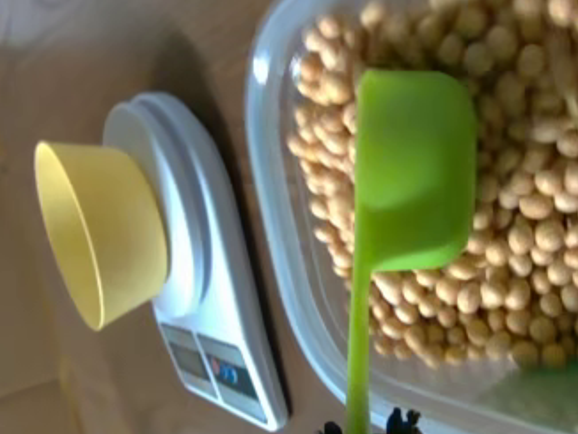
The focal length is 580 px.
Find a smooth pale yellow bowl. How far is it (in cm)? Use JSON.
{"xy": [103, 222], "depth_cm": 31.2}
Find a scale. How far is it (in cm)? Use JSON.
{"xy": [206, 303], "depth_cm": 36.5}
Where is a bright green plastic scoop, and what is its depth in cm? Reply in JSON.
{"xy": [415, 160], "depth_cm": 11.6}
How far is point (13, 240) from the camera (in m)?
1.017
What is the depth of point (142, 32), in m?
0.389
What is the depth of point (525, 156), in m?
0.127
